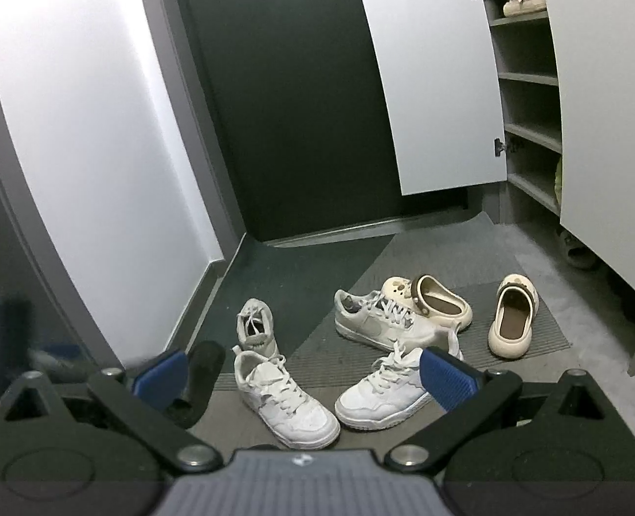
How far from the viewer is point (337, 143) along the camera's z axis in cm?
128.6

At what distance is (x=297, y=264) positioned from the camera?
126.3cm

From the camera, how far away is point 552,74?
76.0cm

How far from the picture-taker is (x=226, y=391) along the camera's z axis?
803mm

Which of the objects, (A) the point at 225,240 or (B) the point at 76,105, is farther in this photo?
(A) the point at 225,240

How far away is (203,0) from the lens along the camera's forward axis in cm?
103.7

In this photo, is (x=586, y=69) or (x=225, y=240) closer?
(x=586, y=69)

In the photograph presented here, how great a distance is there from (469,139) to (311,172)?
0.587m

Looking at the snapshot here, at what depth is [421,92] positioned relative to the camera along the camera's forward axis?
3.289ft

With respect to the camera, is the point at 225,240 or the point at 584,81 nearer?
the point at 584,81

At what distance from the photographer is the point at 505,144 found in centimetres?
104.9

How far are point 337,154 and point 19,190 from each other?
105.4cm

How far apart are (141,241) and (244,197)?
22.45 inches

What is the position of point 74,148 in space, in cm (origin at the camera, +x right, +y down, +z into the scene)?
(-53.5, -24.8, 64.9)

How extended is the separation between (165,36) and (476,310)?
1.216 m

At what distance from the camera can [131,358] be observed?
74.3cm

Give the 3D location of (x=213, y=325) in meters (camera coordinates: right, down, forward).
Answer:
(-0.312, 0.203, 1.053)
